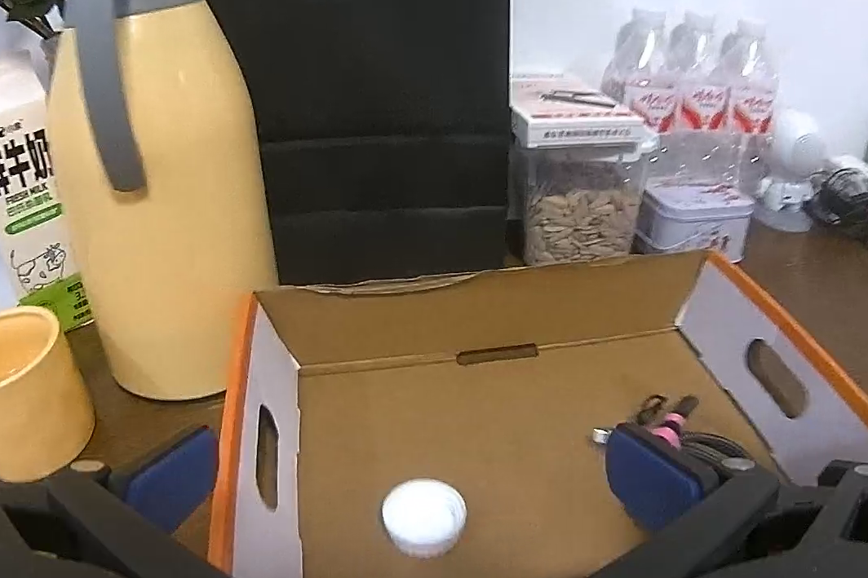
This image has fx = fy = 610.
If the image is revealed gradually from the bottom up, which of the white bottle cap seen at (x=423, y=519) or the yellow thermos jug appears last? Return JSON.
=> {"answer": "the yellow thermos jug"}
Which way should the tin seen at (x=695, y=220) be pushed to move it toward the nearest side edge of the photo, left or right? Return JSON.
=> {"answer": "right"}
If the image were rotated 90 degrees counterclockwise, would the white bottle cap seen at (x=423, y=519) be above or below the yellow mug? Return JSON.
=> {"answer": "above"}
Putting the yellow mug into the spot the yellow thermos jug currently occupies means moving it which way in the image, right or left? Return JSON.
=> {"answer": "right"}
